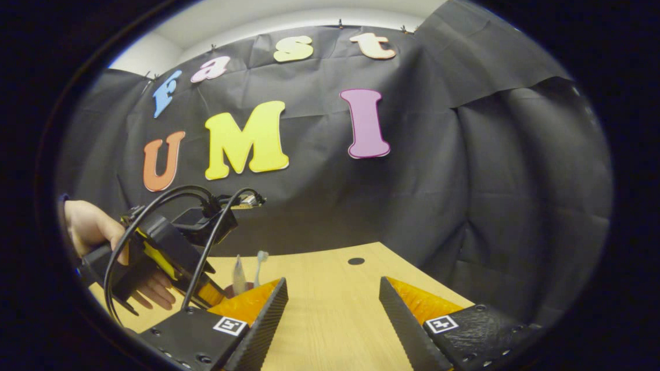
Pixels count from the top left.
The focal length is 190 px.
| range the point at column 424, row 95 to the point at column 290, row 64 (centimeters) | 61.4 |
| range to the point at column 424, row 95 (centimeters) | 63.2 |
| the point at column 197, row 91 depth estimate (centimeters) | 64.4 |
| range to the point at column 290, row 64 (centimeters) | 67.9 |
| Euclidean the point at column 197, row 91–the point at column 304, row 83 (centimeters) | 56.6 |
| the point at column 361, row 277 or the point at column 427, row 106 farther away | point at column 427, row 106 |
